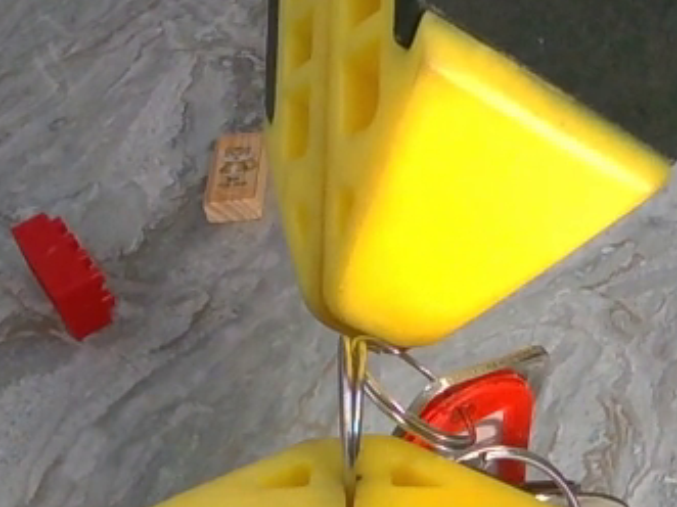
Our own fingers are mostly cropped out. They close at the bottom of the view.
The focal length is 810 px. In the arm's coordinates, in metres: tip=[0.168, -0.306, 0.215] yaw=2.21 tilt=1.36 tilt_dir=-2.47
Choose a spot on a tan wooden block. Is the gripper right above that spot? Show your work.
Tan wooden block: pixel (238, 170)
Spot straight below the gripper: below the image
Gap right in the image ≈ -0.082 m
Gap up in the image ≈ 0.302 m
Image right, in the arm's axes = (cos(yaw), sin(yaw)) = (cos(2.21), sin(2.21)) = (-0.597, 0.803)
Image up, in the arm's axes = (-sin(yaw), cos(yaw)) = (-0.803, -0.597)
Move = gap right × image right + gap up × image up = -0.082 × (-0.597, 0.803) + 0.302 × (-0.803, -0.597) = (-0.194, -0.246) m
Goal = tip + move = (0.168, -0.306) + (-0.194, -0.246) = (-0.026, -0.552) m
Distance to move = √((-0.194)² + (-0.246)²) = 0.313 m
Lined up (within 0.02 m)? 0.313 ≥ 0.02, so no
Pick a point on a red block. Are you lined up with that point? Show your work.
Red block: pixel (70, 279)
Spot straight below the gripper: below the image
Gap right in the image ≈ -0.149 m
Gap up in the image ≈ 0.213 m
Image right, in the arm's axes = (cos(yaw), sin(yaw)) = (cos(2.21), sin(2.21)) = (-0.597, 0.803)
Image up, in the arm's axes = (-sin(yaw), cos(yaw)) = (-0.803, -0.597)
Move = gap right × image right + gap up × image up = -0.149 × (-0.597, 0.803) + 0.213 × (-0.803, -0.597) = (-0.082, -0.247) m
Goal = tip + move = (0.168, -0.306) + (-0.082, -0.247) = (0.086, -0.553) m
Distance to move = √((-0.082)² + (-0.247)²) = 0.260 m
Lined up (within 0.02 m)? 0.260 ≥ 0.02, so no
